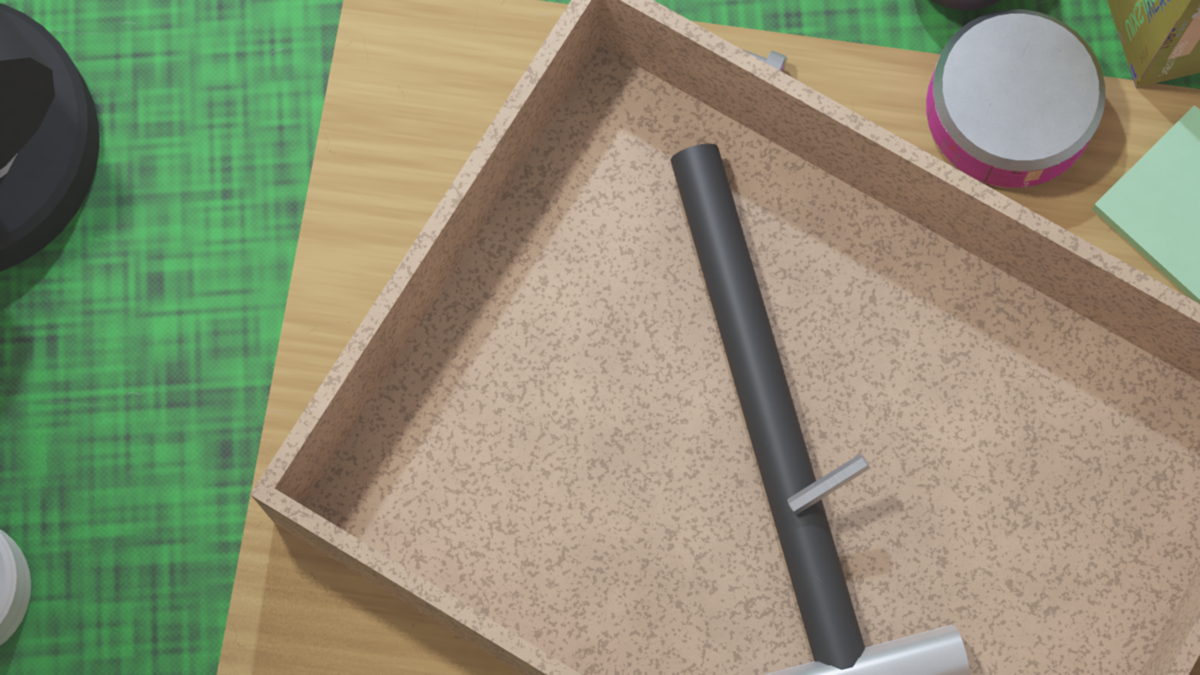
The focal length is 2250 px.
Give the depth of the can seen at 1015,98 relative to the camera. 1103 mm
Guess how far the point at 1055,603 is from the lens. 1072 mm
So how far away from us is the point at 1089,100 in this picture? 1102 mm
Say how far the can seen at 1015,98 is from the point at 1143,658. 277 mm
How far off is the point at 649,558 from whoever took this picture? 1078 mm
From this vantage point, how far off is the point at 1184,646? 995 mm
